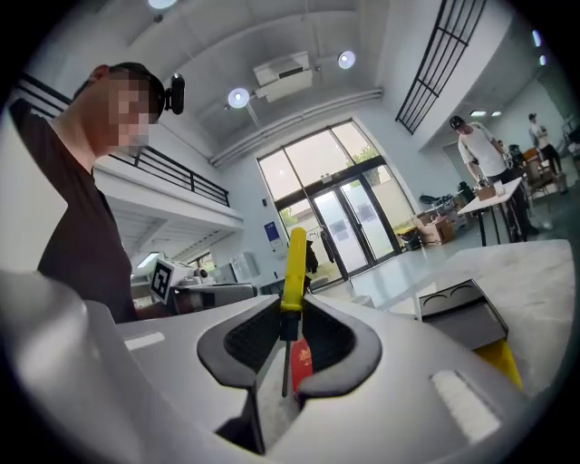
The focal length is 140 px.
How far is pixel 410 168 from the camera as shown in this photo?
2.88 meters

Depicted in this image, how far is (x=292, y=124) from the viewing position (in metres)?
3.55

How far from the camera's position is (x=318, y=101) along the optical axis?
3.46 metres

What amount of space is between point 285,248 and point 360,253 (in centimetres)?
190.9

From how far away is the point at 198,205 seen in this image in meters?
2.23

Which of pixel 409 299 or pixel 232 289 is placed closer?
pixel 232 289

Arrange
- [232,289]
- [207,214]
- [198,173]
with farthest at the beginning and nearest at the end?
[198,173]
[207,214]
[232,289]

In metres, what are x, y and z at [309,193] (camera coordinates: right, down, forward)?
(0.486, -0.961, 3.644)

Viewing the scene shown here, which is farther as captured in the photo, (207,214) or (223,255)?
(223,255)

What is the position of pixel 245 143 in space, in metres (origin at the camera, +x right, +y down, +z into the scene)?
(-1.400, -2.565, 3.623)

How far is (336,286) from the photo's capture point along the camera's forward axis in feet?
10.08

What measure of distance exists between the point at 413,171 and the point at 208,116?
6.10 m

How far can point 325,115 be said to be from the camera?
138.79 inches

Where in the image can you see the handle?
(294, 264)

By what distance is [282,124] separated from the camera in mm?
3483

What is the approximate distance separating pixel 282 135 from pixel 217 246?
12.948ft

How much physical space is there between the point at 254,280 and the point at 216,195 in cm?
244.7

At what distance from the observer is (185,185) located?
2370mm
